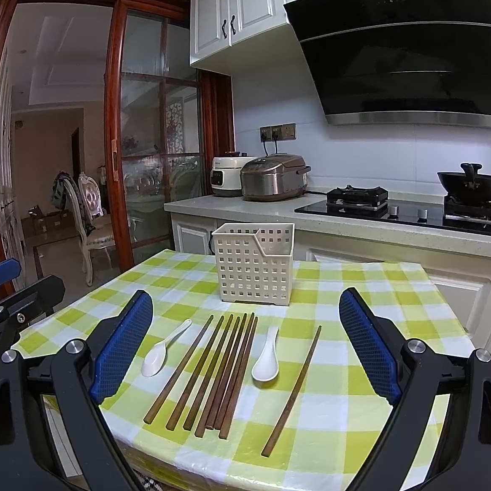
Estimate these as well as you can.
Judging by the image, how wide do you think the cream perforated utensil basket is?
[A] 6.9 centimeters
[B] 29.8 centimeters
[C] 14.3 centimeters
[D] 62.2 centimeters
[C] 14.3 centimeters
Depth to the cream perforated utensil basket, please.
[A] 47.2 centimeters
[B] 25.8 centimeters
[A] 47.2 centimeters
